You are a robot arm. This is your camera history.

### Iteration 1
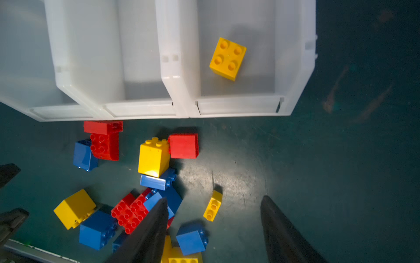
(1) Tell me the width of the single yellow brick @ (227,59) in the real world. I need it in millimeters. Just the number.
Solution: 32

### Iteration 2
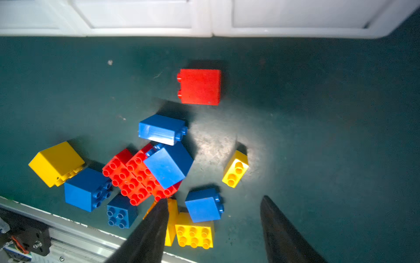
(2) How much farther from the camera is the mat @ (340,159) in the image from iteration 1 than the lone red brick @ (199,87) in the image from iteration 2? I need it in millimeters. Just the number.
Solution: 50
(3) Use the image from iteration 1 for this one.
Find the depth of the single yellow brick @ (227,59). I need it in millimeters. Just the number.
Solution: 161
